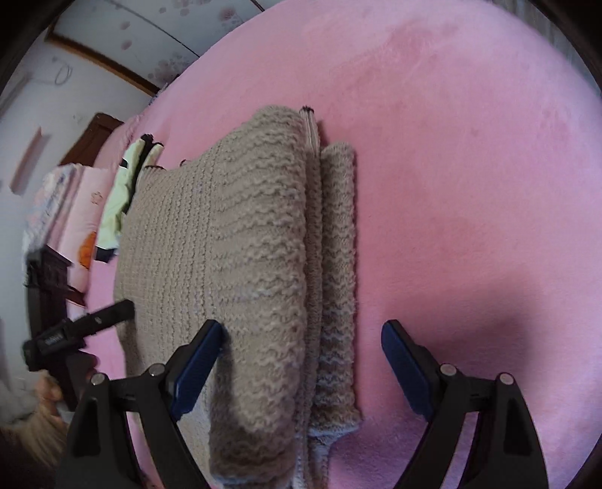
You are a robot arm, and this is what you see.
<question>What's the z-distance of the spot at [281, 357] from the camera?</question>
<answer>approx. 9.3 cm</answer>
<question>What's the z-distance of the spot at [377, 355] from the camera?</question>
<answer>approx. 11.1 cm</answer>
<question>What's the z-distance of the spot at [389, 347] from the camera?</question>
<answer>approx. 9.8 cm</answer>
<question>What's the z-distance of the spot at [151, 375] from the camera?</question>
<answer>approx. 6.4 cm</answer>
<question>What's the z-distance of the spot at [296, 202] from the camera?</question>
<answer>approx. 11.3 cm</answer>
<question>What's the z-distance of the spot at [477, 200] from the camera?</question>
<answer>approx. 9.9 cm</answer>
